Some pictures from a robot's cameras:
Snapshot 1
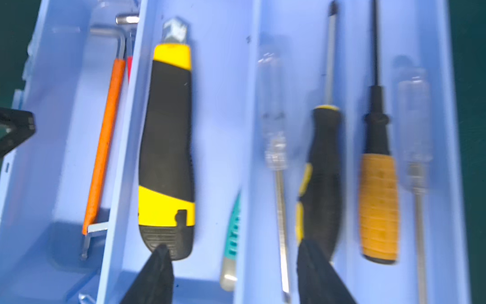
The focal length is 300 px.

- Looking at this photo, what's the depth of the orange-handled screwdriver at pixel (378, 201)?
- About 18.6 cm
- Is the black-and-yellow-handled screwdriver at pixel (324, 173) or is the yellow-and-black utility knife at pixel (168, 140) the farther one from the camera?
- The yellow-and-black utility knife
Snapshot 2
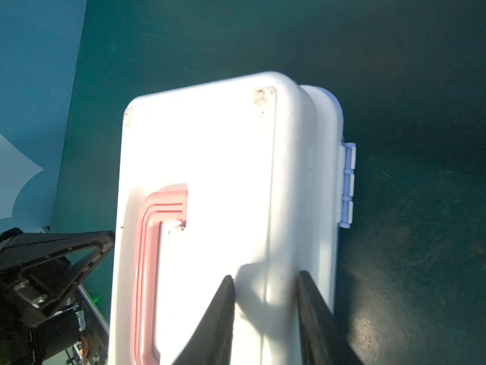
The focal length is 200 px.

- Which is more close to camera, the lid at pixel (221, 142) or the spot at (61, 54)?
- The lid at pixel (221, 142)
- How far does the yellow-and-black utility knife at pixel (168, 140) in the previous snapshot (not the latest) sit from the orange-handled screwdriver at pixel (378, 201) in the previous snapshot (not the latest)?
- About 13.8 cm
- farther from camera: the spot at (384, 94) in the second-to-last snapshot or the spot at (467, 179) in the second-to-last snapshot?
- The spot at (467, 179) in the second-to-last snapshot
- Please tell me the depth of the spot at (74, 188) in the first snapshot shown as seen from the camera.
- About 29.6 cm
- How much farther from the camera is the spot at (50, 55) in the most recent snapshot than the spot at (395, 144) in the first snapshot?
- 29.1 cm
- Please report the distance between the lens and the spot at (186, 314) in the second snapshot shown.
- About 11.9 cm
